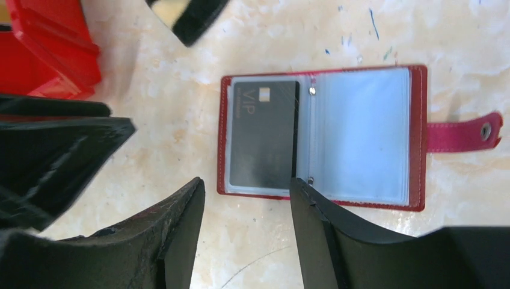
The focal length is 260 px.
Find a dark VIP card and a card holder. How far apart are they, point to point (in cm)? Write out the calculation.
Dark VIP card: at (266, 99), depth ≈ 21.0 cm
Card holder: at (338, 136), depth ≈ 20.2 cm
Gap across the image ≈ 6.3 cm
Depth gap = 21.0 - 20.2 = 0.8 cm
Total distance = sqrt(gap across the image^2 + depth gap^2) = sqrt(6.3^2 + 0.8^2) = 6.4 cm
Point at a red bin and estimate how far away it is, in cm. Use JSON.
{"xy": [48, 49], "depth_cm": 21.9}
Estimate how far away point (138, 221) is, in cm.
8.5
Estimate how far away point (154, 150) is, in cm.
25.5
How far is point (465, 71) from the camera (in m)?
0.178
